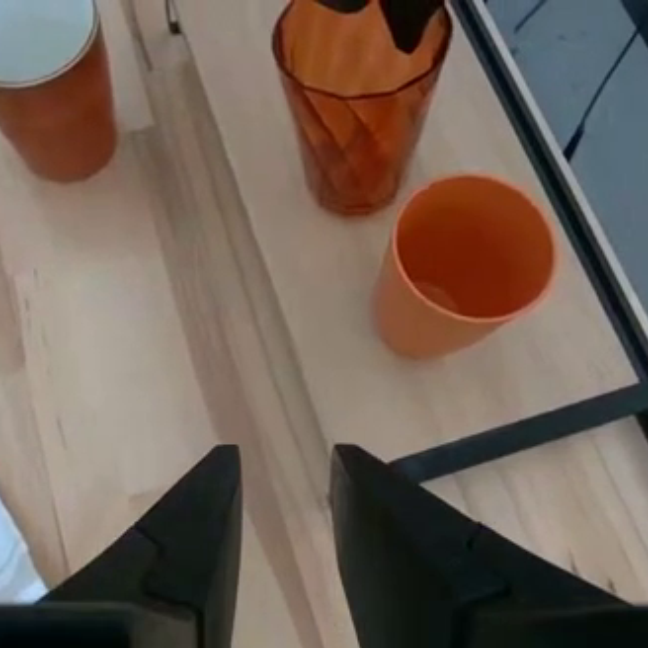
Prompt: distance from fingertips to the smaller orange cup located at (469, 257)?
A) 41.1 cm
B) 29.3 cm
C) 57.6 cm
Response: B)

